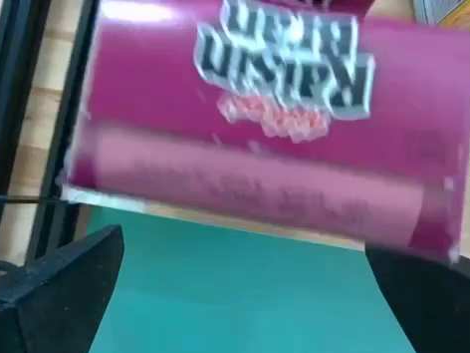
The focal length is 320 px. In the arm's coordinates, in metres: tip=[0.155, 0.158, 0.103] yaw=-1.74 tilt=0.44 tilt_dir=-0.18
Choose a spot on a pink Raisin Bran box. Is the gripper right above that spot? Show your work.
Pink Raisin Bran box: pixel (277, 114)
Going straight down, the gripper lands at: (234, 228)
Offset right in the image ≈ 0.000 m
Offset up in the image ≈ 0.025 m
Image right, in the arm's axes = (cos(yaw), sin(yaw)) = (cos(-1.74), sin(-1.74)) = (-0.168, -0.986)
Image up, in the arm's axes = (-sin(yaw), cos(yaw)) = (0.986, -0.168)
Move = offset right × image right + offset up × image up = 0.000 × (-0.168, -0.986) + 0.025 × (0.986, -0.168) = (0.025, -0.004) m
Goal = tip + move = (0.155, 0.158) + (0.025, -0.004) = (0.180, 0.154) m
Length of the move = √(0.025² + (-0.004)²) = 0.025 m
Lined up (within 0.02 m)? 0.025 ≥ 0.02, so no
